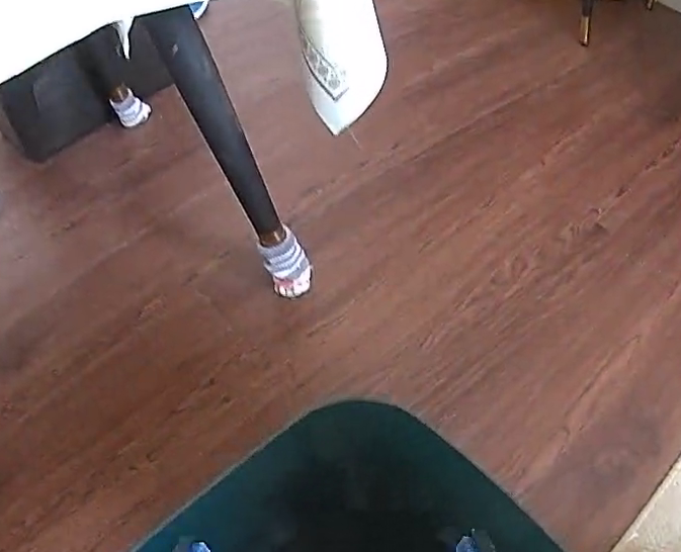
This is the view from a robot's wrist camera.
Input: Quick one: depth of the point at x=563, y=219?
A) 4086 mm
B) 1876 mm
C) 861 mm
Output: C
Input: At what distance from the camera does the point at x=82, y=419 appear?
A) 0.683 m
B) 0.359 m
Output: A
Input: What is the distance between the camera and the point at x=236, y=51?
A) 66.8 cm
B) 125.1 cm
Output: B
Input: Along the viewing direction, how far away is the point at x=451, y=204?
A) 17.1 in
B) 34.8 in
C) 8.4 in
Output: B
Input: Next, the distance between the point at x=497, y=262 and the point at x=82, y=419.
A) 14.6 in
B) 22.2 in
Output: B
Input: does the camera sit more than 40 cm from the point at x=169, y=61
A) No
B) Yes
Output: B
